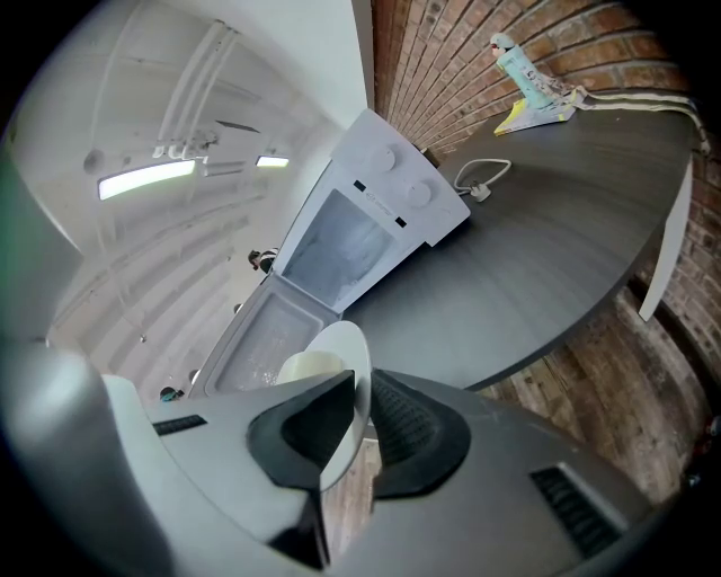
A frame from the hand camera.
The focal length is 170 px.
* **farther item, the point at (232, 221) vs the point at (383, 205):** The point at (232, 221).
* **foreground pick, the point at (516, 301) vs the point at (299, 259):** The point at (516, 301).
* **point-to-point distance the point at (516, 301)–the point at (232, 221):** 229.8 inches.
